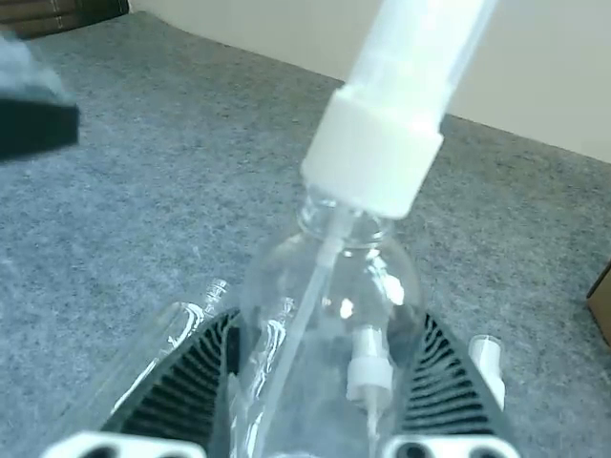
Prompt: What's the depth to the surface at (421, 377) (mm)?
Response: Looks like 94 millimetres.

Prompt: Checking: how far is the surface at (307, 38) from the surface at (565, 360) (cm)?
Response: The distance is about 44 centimetres.

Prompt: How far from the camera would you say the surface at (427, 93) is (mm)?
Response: I'd say 75 millimetres.

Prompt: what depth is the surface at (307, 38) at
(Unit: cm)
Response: Maybe 52 centimetres.

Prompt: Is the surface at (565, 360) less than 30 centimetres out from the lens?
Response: yes

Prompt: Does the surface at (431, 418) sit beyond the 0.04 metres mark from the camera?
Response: yes

